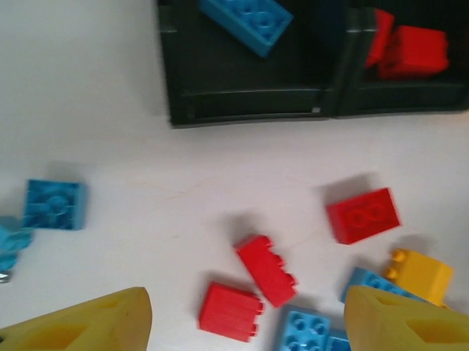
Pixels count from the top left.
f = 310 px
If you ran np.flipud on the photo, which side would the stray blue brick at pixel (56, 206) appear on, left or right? left
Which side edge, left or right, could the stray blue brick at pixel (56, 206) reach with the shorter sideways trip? left
